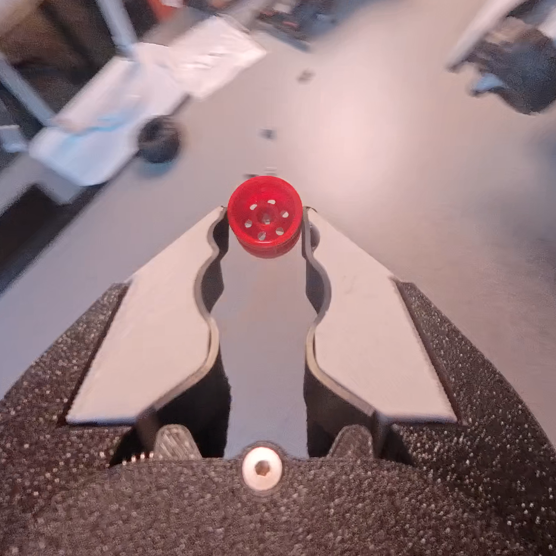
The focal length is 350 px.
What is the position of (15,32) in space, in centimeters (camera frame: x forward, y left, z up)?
(242.6, 197.5, 185.9)

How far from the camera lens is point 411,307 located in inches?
3.52

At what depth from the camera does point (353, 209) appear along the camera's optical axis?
0.918 ft

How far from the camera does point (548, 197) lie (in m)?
0.241

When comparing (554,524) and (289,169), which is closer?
(554,524)

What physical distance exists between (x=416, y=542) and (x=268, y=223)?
0.355 feet

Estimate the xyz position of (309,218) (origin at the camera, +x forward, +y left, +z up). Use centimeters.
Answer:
(12.5, -1.1, 2.3)

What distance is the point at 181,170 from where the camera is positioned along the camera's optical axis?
35.4 centimetres

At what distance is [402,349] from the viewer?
79mm

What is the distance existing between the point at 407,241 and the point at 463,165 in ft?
0.260

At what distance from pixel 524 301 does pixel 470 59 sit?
152 millimetres

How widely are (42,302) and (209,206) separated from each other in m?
0.186

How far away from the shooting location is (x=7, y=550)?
1.88 inches

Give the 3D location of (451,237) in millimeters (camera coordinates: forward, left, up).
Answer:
(249, -125, 31)

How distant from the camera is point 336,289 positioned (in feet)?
0.311

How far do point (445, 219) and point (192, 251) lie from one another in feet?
0.704

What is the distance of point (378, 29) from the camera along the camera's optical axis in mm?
354

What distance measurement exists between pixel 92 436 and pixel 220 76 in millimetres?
429

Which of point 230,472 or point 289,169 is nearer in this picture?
point 230,472

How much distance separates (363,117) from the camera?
0.314 meters
